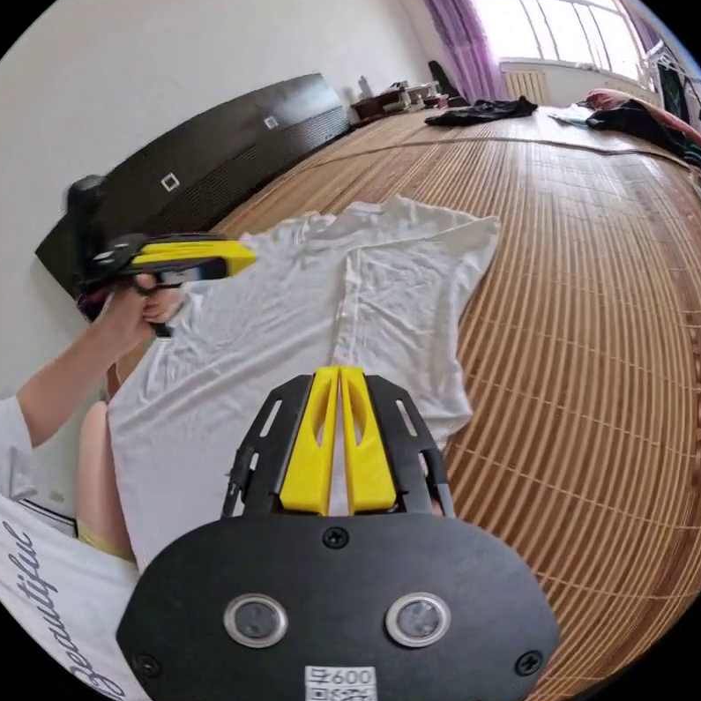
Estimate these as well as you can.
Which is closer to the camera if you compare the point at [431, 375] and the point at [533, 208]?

the point at [431, 375]

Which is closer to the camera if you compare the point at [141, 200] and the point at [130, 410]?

the point at [130, 410]

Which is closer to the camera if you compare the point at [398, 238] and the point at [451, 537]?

the point at [451, 537]

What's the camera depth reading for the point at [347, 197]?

64.6 cm

